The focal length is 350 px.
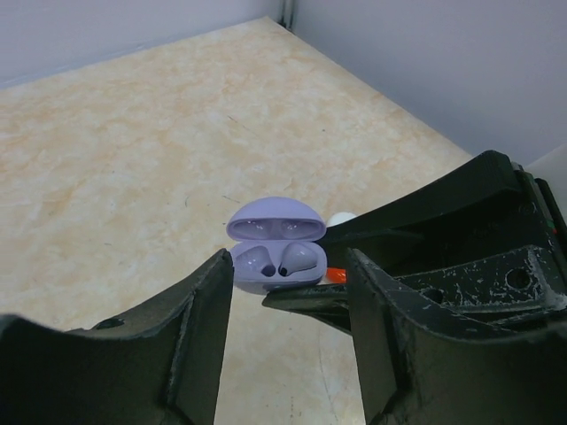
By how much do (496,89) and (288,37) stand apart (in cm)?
41.1

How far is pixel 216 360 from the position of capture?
0.12 m

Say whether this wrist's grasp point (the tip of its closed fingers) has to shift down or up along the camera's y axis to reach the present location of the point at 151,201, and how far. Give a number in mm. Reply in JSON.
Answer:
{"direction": "up", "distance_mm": 34}

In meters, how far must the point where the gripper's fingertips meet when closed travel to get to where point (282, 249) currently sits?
0.02

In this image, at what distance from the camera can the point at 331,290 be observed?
161 mm

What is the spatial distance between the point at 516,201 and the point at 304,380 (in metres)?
0.26

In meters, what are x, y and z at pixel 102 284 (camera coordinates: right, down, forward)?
(-0.194, 0.075, 0.360)

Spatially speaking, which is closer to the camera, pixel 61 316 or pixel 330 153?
pixel 61 316

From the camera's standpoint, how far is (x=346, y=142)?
54.6 cm

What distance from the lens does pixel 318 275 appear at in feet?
0.53

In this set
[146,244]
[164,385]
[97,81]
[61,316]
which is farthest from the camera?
[97,81]

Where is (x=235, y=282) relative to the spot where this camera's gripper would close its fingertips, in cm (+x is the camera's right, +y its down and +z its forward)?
(-2.5, 1.3, 1.1)

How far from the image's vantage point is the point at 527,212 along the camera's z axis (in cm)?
13.9

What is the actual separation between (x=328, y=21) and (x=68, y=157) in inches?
22.32

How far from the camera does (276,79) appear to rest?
62.4cm

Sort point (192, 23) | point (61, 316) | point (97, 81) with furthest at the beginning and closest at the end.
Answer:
1. point (192, 23)
2. point (97, 81)
3. point (61, 316)

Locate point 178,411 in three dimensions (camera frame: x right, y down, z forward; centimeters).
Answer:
(-2.5, 4.6, 7.9)

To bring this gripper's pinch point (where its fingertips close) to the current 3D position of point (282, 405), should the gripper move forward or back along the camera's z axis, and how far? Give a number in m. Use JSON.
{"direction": "forward", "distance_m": 0.167}

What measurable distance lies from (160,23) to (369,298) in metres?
0.69

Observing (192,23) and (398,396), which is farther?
(192,23)

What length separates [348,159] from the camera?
0.52 m

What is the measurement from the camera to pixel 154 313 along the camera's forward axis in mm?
81

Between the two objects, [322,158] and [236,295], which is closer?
[236,295]

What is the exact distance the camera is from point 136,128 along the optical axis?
0.50 m

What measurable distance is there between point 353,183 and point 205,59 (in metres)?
0.37

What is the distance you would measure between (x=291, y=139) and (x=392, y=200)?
0.18 m

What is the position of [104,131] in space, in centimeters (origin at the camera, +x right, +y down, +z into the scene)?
(-26.3, -11.7, 49.0)
